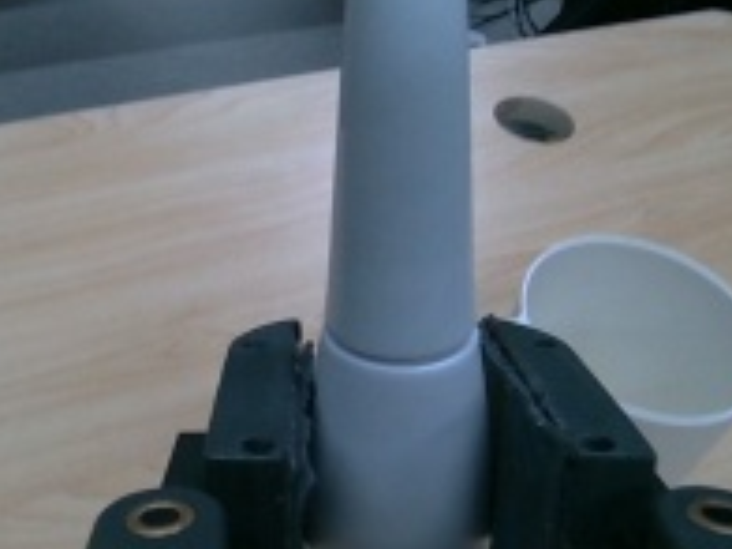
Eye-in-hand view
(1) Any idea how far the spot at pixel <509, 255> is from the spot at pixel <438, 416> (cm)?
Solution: 33.2 cm.
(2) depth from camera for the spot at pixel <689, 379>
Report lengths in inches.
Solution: 11.2 in.
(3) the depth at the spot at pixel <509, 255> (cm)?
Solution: 41.5 cm.
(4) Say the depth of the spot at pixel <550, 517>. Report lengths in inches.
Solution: 3.1 in.
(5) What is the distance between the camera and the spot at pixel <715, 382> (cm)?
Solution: 26.9 cm.
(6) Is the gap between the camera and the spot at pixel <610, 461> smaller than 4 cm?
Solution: Nope.
